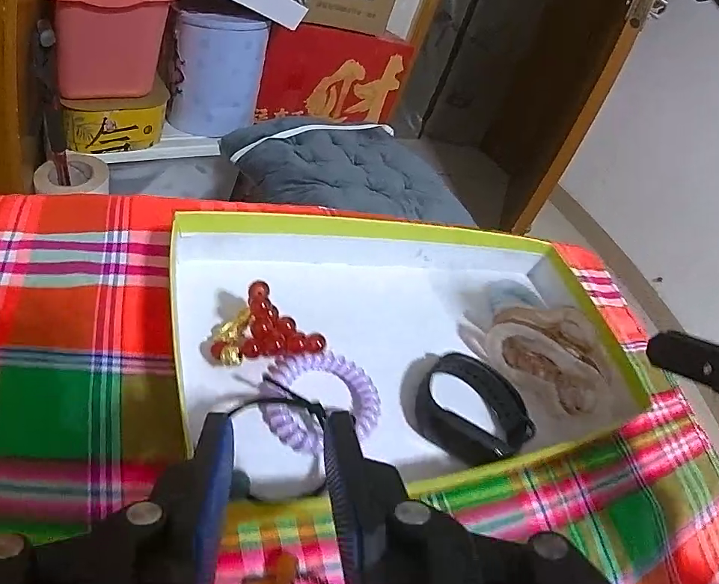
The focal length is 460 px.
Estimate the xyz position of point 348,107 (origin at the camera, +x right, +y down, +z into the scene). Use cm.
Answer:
(-1.7, -46.8, 110.5)

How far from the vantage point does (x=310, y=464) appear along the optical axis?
183mm

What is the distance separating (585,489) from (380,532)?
8.45 inches

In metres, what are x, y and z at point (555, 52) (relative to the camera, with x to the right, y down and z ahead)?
(0.865, -0.994, 1.632)

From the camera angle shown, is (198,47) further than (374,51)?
No

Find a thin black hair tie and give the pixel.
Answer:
[280, 427]

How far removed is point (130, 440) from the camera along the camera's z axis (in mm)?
163

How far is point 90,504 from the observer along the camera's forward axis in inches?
5.43

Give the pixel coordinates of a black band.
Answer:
(471, 408)

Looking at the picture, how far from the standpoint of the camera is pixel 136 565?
0.192 ft

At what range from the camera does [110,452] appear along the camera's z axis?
0.510ft

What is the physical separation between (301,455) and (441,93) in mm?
1846

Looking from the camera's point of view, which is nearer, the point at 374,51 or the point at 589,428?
the point at 589,428

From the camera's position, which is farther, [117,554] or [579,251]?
[579,251]

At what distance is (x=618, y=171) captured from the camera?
1.67 metres

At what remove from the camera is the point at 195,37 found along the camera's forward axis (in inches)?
28.32

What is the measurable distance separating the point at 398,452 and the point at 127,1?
74.0 cm

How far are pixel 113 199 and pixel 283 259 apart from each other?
0.12 metres

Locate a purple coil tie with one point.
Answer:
(333, 386)

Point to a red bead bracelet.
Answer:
(269, 326)

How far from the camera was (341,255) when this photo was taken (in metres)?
0.28
